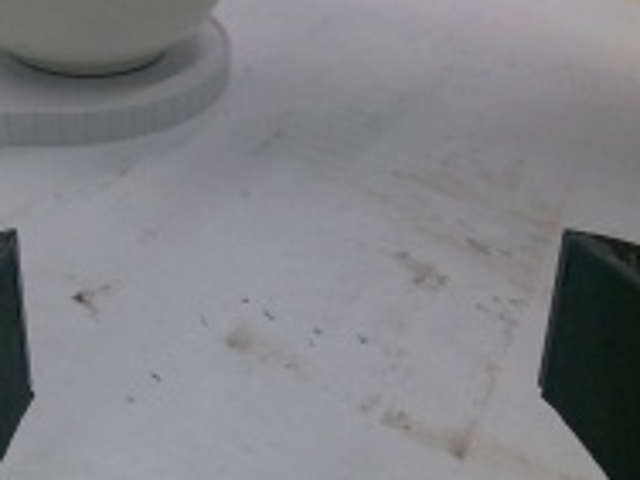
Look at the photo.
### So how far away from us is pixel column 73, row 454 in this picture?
18.0 centimeters.

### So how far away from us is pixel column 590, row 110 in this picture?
42.0 centimeters.

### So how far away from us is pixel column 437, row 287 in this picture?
26.5 centimeters.

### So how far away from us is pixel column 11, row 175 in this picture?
27.7 centimeters.

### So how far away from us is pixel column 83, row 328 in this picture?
21.7 centimeters.

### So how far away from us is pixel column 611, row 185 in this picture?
35.2 centimeters.

